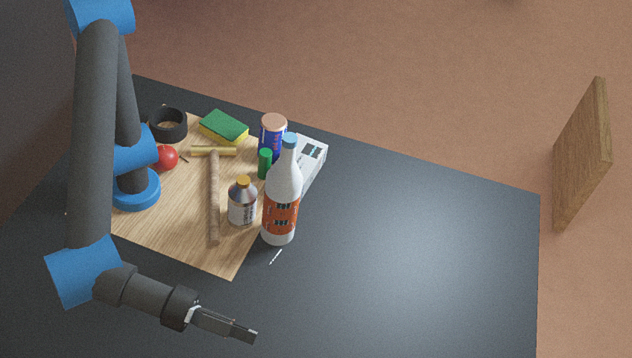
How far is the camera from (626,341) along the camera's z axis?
2.226m

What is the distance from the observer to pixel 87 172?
932 mm

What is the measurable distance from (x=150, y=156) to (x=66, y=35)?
0.595m

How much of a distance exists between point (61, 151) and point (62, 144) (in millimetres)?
21

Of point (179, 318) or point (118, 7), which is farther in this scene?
point (118, 7)

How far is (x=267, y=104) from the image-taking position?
2.865 metres

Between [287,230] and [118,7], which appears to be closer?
[118,7]

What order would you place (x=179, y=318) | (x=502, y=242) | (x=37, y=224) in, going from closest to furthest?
(x=179, y=318) → (x=37, y=224) → (x=502, y=242)

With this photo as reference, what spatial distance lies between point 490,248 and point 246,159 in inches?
24.86

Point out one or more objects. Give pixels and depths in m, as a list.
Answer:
- bottle [241,203]: 1.252 m
- cylinder [264,162]: 1.383 m
- sponge [223,128]: 1.482 m
- hammer [214,185]: 1.364 m

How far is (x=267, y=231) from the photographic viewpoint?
4.195 feet

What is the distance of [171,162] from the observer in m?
1.374

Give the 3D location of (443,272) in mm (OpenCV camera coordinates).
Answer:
(288, 211, 1316)

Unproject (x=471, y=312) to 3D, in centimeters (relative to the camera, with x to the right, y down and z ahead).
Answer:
(33.4, 28.6, 125.6)

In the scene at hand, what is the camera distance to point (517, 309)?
4.188 ft

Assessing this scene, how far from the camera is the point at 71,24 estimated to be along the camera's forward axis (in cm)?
104.9

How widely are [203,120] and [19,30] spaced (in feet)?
1.568

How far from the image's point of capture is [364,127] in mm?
2846
